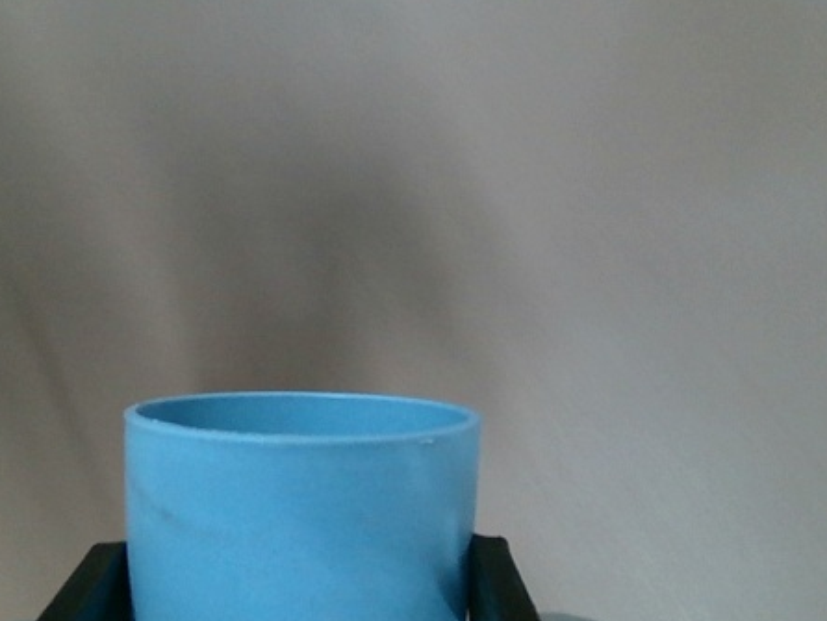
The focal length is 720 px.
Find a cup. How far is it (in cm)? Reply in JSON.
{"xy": [299, 521], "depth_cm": 12.5}
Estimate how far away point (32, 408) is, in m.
0.342
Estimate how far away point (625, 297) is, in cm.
29.5
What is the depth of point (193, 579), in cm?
12.9
